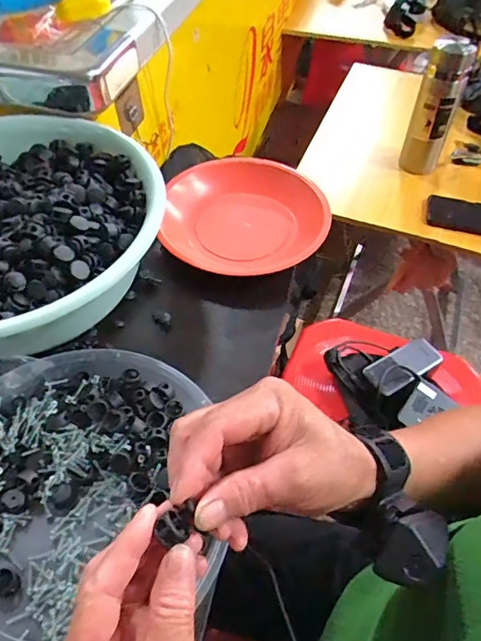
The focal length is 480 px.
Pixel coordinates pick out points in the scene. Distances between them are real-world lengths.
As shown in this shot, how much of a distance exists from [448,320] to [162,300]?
123.4 cm

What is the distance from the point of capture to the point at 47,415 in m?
0.394

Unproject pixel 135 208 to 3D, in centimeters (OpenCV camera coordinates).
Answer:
(-10.1, -10.7, 46.4)

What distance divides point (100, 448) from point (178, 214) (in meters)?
0.266

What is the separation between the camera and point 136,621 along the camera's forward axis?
236mm

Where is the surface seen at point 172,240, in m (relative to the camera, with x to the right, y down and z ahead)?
(-0.071, -0.084, 0.507)

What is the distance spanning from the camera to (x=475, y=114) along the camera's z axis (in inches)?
43.46

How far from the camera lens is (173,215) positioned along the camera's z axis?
0.522 m

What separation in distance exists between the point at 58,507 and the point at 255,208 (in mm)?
394

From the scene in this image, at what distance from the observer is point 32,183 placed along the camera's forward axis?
494 millimetres

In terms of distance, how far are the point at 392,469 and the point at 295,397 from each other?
0.262ft

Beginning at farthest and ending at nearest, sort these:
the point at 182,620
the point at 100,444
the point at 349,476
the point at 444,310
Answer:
the point at 444,310 > the point at 100,444 > the point at 349,476 > the point at 182,620

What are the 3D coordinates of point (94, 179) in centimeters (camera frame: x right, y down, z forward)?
(-14.8, -14.2, 48.9)

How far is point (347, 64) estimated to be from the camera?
2.020 m

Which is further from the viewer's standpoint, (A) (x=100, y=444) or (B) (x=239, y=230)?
(B) (x=239, y=230)

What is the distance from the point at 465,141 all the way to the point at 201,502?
1115mm

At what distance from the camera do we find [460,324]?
1504 millimetres

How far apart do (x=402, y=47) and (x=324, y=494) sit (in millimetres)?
1664

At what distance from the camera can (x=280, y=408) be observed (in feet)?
0.840

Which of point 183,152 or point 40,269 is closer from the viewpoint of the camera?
point 40,269

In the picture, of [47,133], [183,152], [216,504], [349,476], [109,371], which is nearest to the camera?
[216,504]

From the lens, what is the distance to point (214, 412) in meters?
0.253

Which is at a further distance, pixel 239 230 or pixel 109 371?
pixel 239 230
